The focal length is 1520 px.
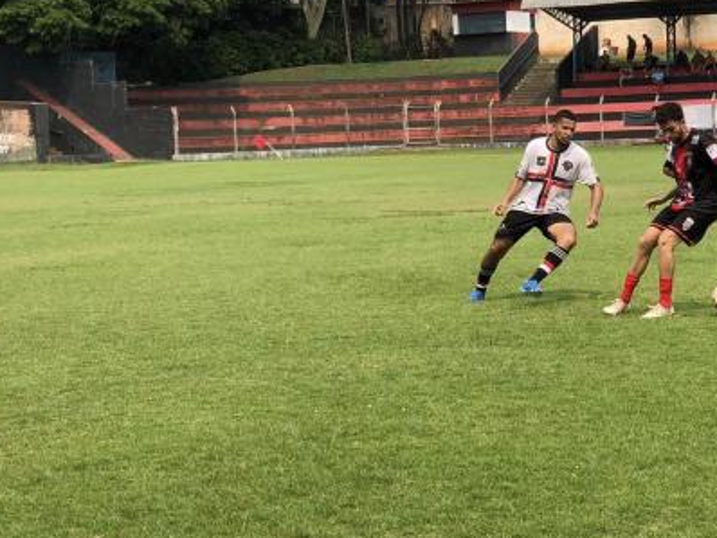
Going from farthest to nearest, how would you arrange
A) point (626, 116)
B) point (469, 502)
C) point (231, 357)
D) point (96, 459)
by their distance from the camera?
1. point (626, 116)
2. point (231, 357)
3. point (96, 459)
4. point (469, 502)

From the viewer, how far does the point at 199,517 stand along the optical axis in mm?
6905

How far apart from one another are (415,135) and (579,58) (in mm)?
11279

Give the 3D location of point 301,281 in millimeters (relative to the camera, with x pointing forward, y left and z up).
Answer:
(15707, 575, -127)

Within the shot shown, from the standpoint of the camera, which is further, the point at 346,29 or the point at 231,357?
the point at 346,29

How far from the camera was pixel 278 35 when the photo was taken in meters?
73.4

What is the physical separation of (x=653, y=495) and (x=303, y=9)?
69.3 m

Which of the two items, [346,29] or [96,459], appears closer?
[96,459]

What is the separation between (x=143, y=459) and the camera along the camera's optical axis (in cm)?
800

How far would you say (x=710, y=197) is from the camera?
40.1ft

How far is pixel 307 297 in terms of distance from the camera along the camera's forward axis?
1431 centimetres

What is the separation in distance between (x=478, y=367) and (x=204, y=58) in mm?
60727

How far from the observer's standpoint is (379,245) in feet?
64.1

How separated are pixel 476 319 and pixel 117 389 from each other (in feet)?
11.3

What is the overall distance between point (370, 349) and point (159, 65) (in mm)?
59150

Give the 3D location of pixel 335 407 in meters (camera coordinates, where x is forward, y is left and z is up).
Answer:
(9.09, 0.13, -0.82)

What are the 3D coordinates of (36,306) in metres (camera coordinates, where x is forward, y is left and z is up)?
(14.51, 2.97, -0.35)

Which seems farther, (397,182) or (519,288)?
(397,182)

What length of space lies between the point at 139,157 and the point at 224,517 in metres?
55.8

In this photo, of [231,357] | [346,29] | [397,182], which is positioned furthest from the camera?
[346,29]

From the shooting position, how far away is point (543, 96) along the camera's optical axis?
6493 centimetres

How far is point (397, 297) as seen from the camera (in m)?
14.0

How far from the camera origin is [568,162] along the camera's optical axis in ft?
43.7
